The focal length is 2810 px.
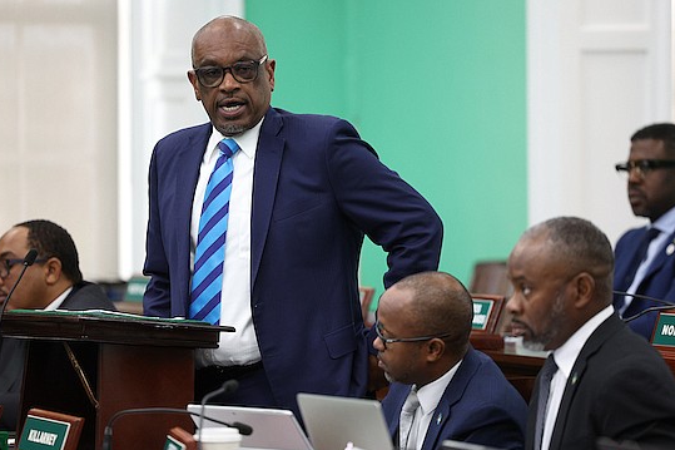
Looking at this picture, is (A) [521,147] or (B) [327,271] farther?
(A) [521,147]

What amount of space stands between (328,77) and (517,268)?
10039mm

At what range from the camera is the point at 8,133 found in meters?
14.3

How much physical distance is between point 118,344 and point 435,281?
27.8 inches

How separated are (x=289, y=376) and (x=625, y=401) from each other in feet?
5.71

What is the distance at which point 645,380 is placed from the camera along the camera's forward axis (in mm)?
4882

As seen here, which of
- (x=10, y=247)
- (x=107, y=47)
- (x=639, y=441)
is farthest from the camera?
(x=107, y=47)

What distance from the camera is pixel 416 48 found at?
14680mm

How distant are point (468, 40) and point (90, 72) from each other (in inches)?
77.5

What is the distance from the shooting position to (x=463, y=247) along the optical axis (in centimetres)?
1440

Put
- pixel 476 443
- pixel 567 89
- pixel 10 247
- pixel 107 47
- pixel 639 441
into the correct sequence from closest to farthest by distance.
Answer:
pixel 639 441
pixel 476 443
pixel 10 247
pixel 567 89
pixel 107 47

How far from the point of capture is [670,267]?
30.8 ft

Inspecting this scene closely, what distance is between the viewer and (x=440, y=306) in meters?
6.02

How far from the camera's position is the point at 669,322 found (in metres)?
6.98

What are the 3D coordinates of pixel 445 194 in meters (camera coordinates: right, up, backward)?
(0.55, 0.15, -14.48)

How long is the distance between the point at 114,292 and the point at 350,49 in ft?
7.26

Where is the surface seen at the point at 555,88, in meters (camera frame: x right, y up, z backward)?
(0.96, 0.60, -12.39)

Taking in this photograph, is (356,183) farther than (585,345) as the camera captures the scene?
Yes

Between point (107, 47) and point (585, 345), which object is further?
point (107, 47)

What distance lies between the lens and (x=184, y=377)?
246 inches

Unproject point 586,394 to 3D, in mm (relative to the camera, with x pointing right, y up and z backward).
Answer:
(449, -305, -5069)

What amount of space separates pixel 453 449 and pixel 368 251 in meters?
10.8

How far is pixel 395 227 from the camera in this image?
668 centimetres
